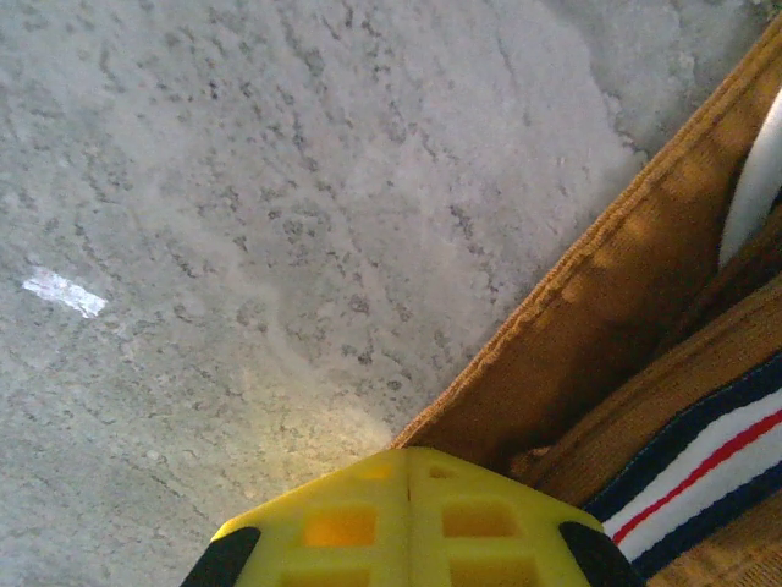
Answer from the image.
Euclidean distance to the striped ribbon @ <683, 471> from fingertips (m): 0.049
